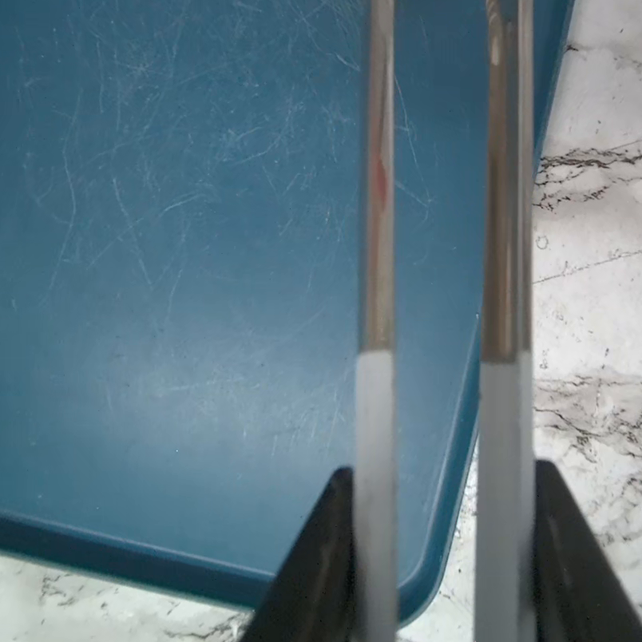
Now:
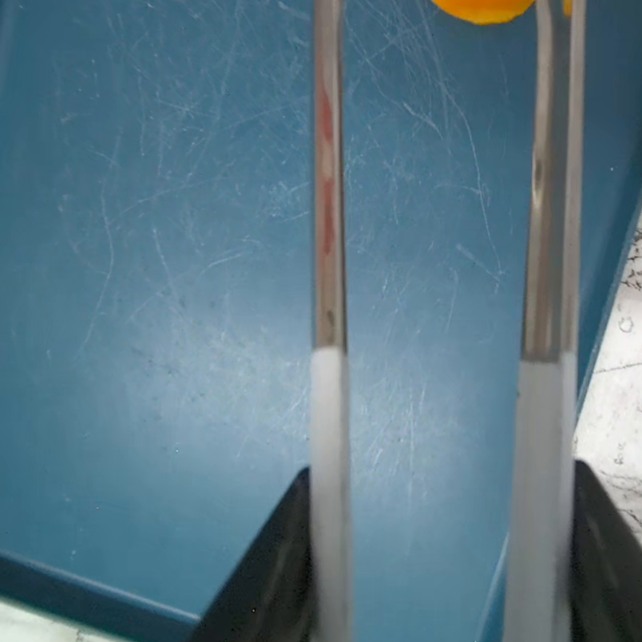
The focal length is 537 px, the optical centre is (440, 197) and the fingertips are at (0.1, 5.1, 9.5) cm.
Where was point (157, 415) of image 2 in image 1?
[119, 353]
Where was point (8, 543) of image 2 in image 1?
out of view
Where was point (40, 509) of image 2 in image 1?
[5, 456]
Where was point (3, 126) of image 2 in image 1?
out of view
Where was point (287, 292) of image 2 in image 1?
[240, 231]
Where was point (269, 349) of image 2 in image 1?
[224, 284]
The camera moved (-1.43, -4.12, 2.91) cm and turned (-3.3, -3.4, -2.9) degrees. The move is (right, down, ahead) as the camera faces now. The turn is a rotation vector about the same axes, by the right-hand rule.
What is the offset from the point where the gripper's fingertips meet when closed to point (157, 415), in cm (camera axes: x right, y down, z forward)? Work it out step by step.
Same point in image 1: (119, 353)
Lens distortion: small
Without the rotation = (119, 353) rotated by (3.3, 3.4, 2.9) degrees = (159, 301)
Disparity in y = 301 - 415 = -114 px
Pixels from centre = 301 - 197 = 104 px
Depth = (focal length × move down - pixels from centre × move ahead) / disparity = (537 × (-4.12) - 104 × 2.91) / (-114) = (-2212.44 - 302.64) / (-114) = -2515.08 / (-114) = 22.1 cm
Right of the camera ≈ -11.7 cm
Down from the camera ≈ 8.4 cm
From the fingertips = (right, down, depth) - fingertips = (-11.7, 8.4, 22.1) - (0.1, 5.1, 9.5) = (-11.8, 3.3, 12.6) cm
Between the fingers? no
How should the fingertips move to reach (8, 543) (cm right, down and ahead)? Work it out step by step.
Same point in image 1: out of view, so can't triangulate
Estimated depth ≈ 23.8 cm
Right of the camera ≈ -19.2 cm
Down from the camera ≈ 14.4 cm
From the fingertips = (right, down, depth) - fingertips = (-19.2, 14.4, 23.8) - (0.1, 5.1, 9.5) = (-19.3, 9.3, 14.3) cm
Between the fingers? no
